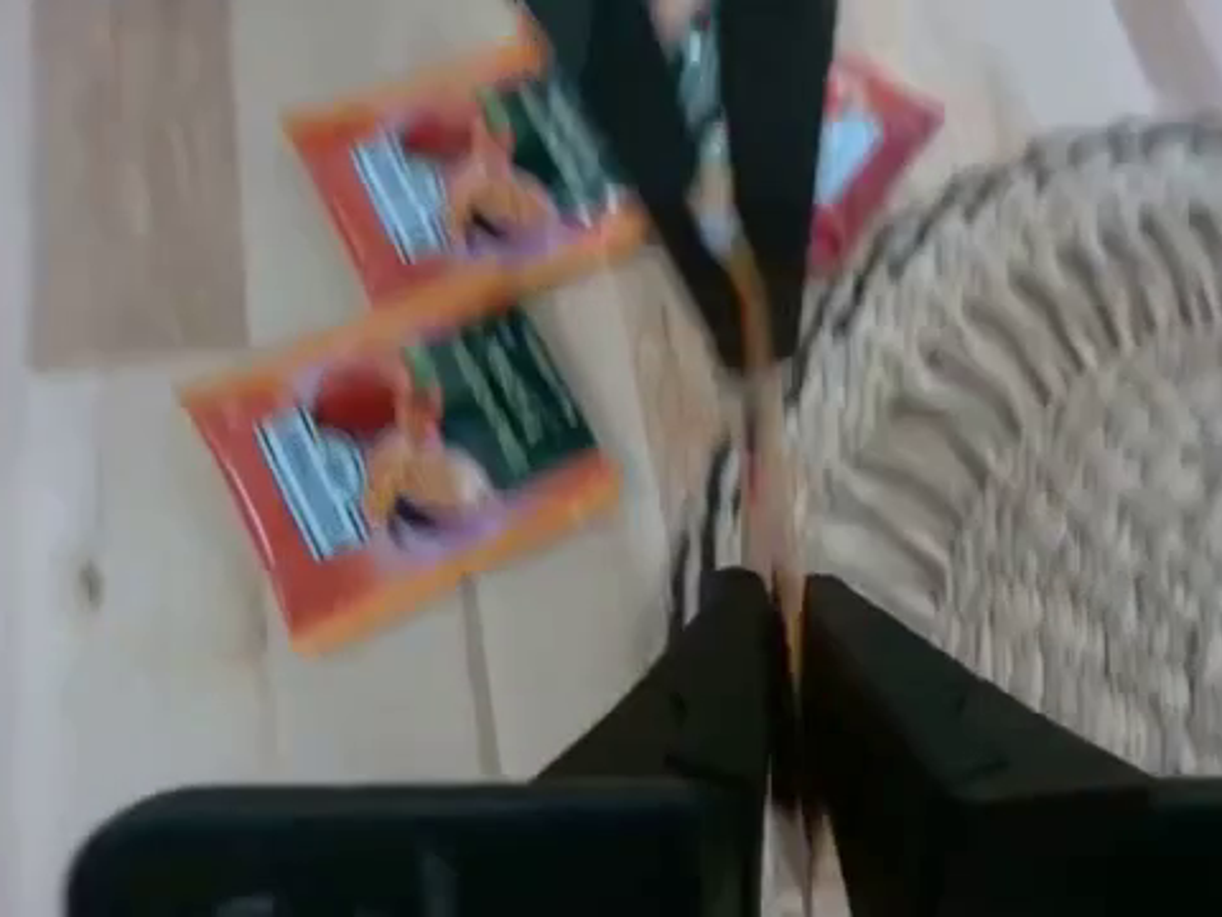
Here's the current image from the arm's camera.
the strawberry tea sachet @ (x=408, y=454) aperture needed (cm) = 8
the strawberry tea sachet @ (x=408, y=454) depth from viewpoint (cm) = 19
